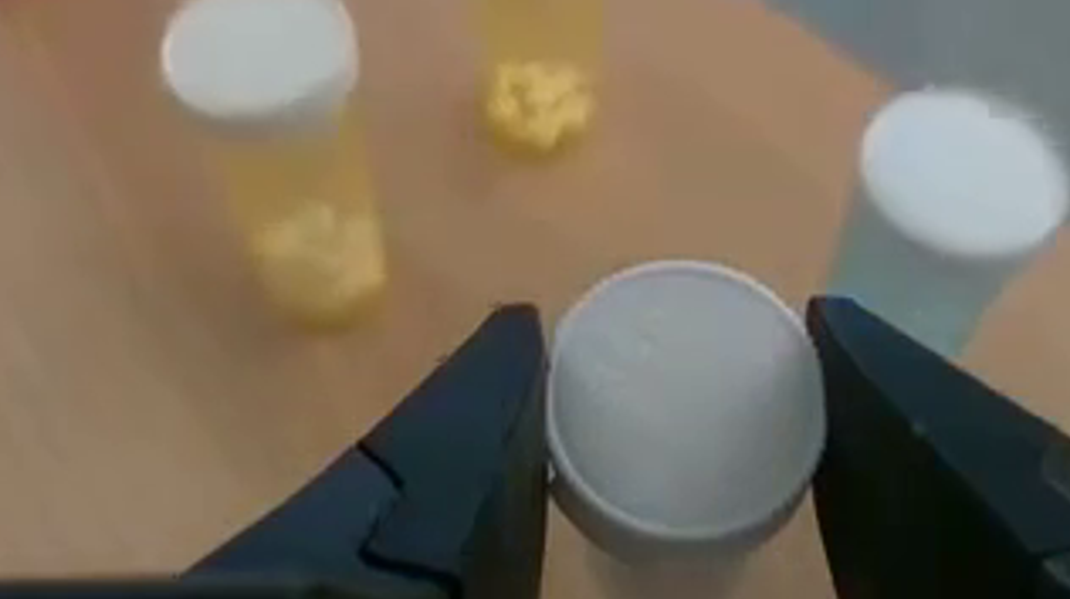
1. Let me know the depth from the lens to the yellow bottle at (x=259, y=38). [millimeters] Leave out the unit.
152
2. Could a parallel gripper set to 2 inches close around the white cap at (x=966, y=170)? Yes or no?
yes
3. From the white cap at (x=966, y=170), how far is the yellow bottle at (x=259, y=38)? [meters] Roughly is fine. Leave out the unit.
0.10
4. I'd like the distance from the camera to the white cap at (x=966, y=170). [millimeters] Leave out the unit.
142
